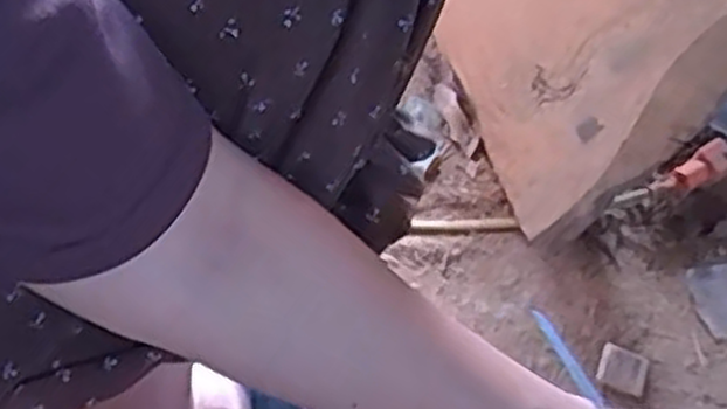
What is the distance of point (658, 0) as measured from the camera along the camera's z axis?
0.577 metres

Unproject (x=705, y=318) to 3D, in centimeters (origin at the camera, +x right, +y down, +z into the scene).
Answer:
(25.7, 8.3, 69.9)

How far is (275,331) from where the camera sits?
1.133ft

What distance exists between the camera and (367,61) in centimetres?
33.8

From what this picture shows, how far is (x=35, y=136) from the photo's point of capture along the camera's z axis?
25.3cm

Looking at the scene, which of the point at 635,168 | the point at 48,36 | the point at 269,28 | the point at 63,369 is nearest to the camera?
the point at 48,36

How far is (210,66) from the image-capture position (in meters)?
0.315

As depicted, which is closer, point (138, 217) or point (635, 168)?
point (138, 217)

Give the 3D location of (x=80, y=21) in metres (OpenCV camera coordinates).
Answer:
(-0.082, -0.053, 0.253)

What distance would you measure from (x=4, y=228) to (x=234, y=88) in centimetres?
9.5

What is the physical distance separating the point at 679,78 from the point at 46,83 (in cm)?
44.2

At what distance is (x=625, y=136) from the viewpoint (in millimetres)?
614

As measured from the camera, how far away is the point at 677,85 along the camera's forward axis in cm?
57.8

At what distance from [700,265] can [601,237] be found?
7.7 centimetres

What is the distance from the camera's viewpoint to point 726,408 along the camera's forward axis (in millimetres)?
664

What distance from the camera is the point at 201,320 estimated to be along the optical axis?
336 millimetres

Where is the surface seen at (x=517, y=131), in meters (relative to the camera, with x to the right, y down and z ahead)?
(0.122, -0.060, 0.720)

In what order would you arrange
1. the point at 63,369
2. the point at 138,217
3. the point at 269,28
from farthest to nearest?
the point at 63,369, the point at 269,28, the point at 138,217

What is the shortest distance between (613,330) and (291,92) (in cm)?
43.1

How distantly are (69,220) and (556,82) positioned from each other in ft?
1.549

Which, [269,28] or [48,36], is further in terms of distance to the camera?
[269,28]

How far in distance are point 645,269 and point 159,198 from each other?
1.717ft

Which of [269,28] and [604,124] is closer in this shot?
[269,28]
